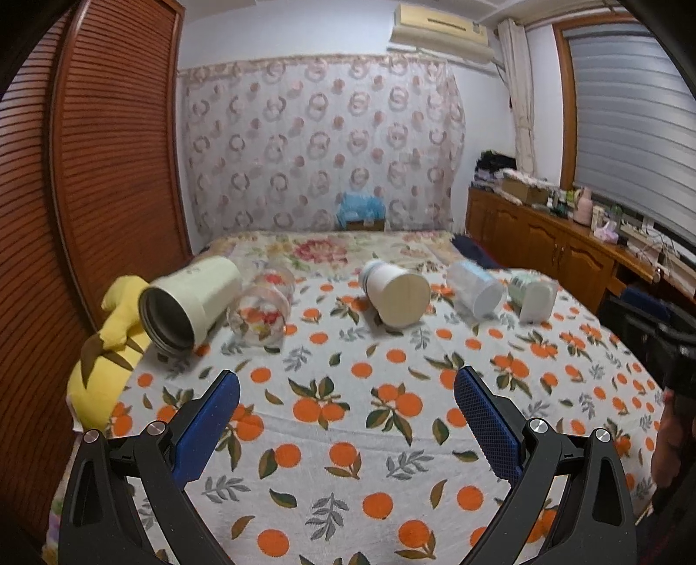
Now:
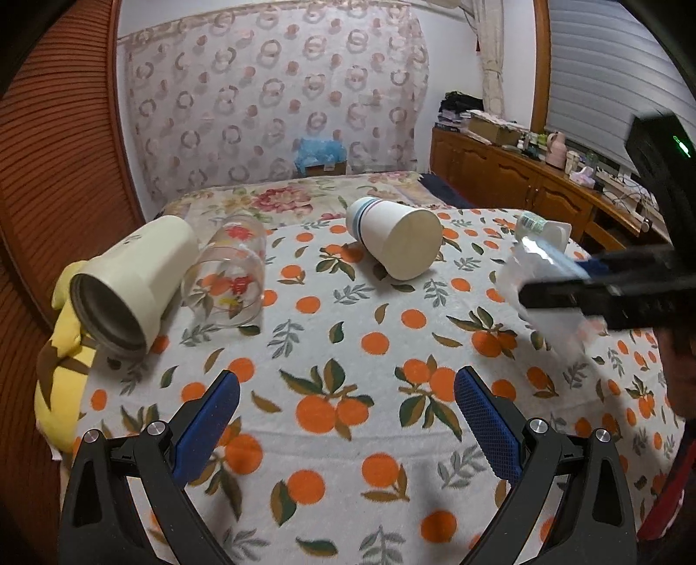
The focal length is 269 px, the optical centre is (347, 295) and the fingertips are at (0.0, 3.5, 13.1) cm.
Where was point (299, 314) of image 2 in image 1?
[310, 344]
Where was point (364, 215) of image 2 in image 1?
[370, 274]
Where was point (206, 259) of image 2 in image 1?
[247, 295]
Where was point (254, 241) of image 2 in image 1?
[285, 287]
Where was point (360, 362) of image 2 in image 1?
[347, 380]
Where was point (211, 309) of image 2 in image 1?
[246, 332]
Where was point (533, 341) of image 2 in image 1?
[498, 381]
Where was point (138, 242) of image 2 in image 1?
[198, 273]
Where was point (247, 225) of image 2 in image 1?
[281, 273]
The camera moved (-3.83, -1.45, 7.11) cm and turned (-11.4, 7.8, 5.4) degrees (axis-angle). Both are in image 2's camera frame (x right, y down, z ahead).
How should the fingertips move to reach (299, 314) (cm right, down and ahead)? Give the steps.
In image 1: (310, 344)
Lens distortion: small
Corrected for the turn = (310, 344) rotated by (11.4, -7.8, -5.4) degrees = (275, 296)
Disparity in x = 275 - 299 = -24 px
Pixels from centre = 275 - 347 = -72 px
Depth = (focal length · move right - pixels from centre · move ahead) / disparity = (269 · (-3.83) - (-72) · 7.11) / (-24) = (-1030.27 - (-511.92)) / (-24) = -518.35 / (-24) = 21.6 cm
Right of the camera = (x - centre x) · depth / focal length = (299 - 347) · 21.6 / 269 = -3.9 cm
Down from the camera = (y - centre y) · depth / focal length = (314 - 295) · 21.6 / 269 = 1.5 cm
Offset = (right, down, depth) - fingertips = (-3.9, 1.5, 21.6) - (0.0, 3.5, 13.1) = (-3.9, -2.0, 8.5) cm
Would the fingertips close on that exact spot? no
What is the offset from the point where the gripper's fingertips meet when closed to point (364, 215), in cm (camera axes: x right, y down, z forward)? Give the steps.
In image 1: (370, 274)
Lens distortion: small
Corrected for the turn = (370, 274) rotated by (11.4, -7.8, -5.4) degrees = (329, 218)
Disparity in x = 329 - 364 = -35 px
Pixels from centre = 329 - 347 = -18 px
Depth = (focal length · move right - pixels from centre · move ahead) / disparity = (269 · (-3.83) - (-18) · 7.11) / (-35) = (-1030.27 - (-127.98)) / (-35) = -902.29 / (-35) = 25.8 cm
Right of the camera ≈ 1.7 cm
Down from the camera ≈ -8.0 cm
Offset = (right, down, depth) - fingertips = (1.7, -8.0, 25.8) - (0.0, 3.5, 13.1) = (1.7, -11.5, 12.7) cm
Would the fingertips close on that exact spot? no
